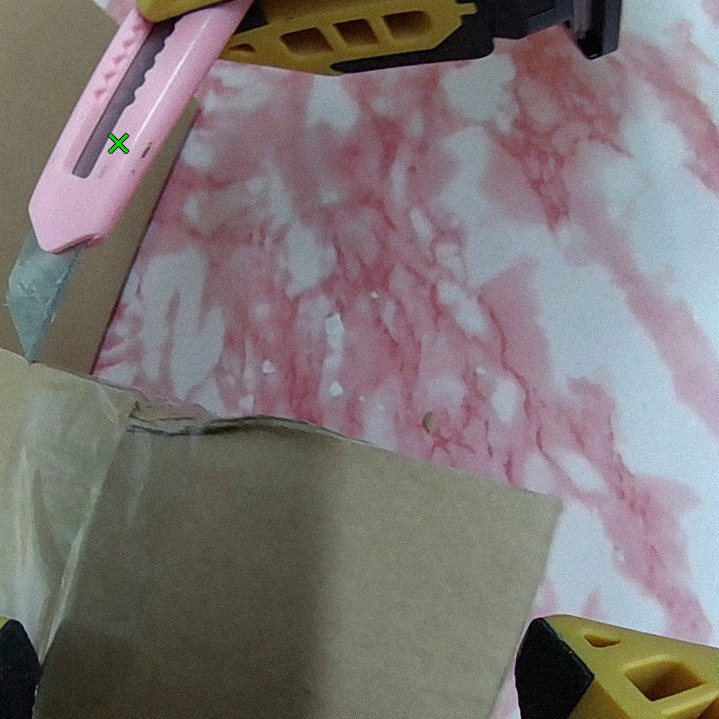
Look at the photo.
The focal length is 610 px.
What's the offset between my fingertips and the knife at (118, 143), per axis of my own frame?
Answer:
left: 23 mm, up: 70 mm and forward: 59 mm
